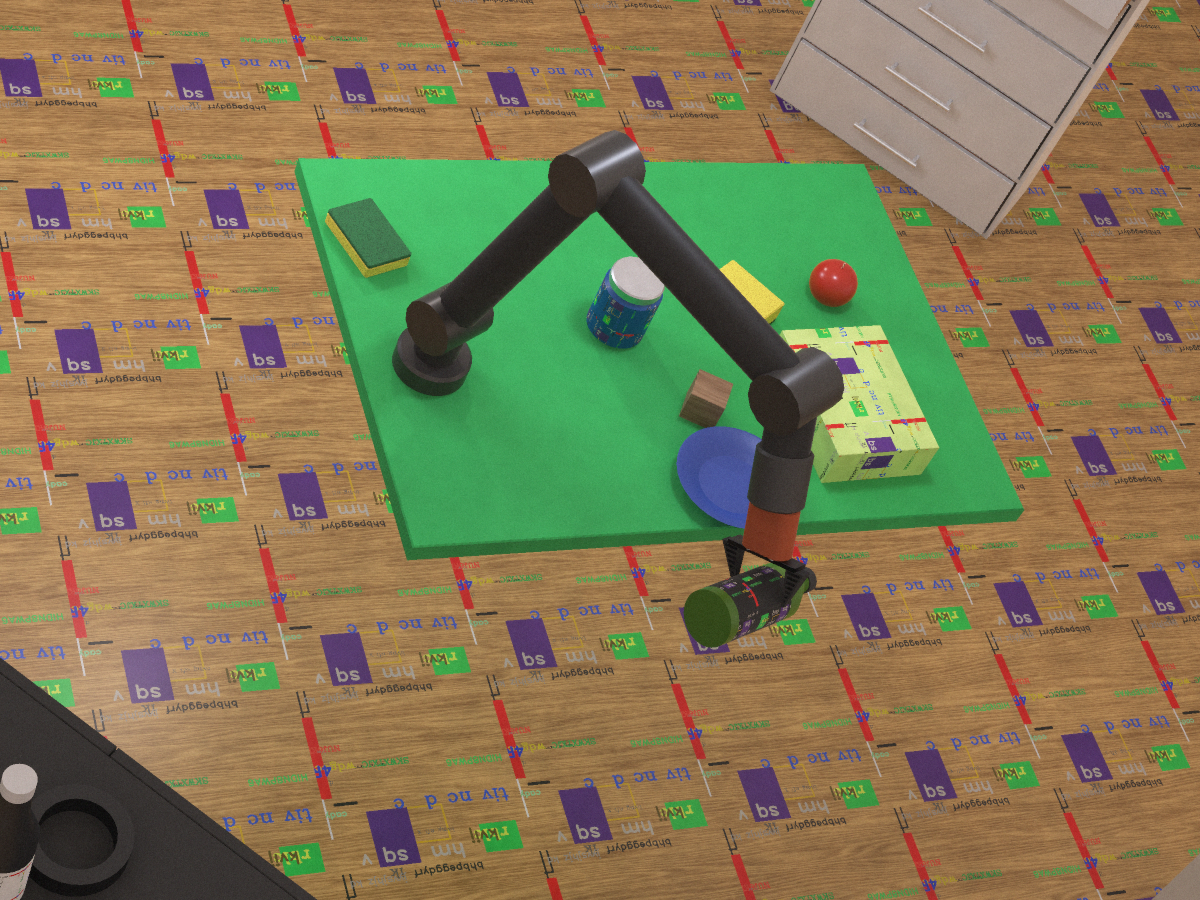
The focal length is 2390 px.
Report the depth value at the plate seen at 718,471. Tell me briefly. -> Approximately 3.08 metres.
Does the sponge seen at 368,237 lie beyond 2 metres of the camera? Reply YES or NO. -> YES.
Which is closer to the camera if you compare the surface at 680,291 and the jar seen at 625,303? Answer in a sentence. -> The surface at 680,291 is closest.
Depth of the surface at 517,142 minus depth of the bottle seen at 741,605? Answer in a sentence. -> It's 1.92 metres deeper.
The surface at 202,352 is how far from the camera? Tell me briefly. -> 4.06 metres, roughly.
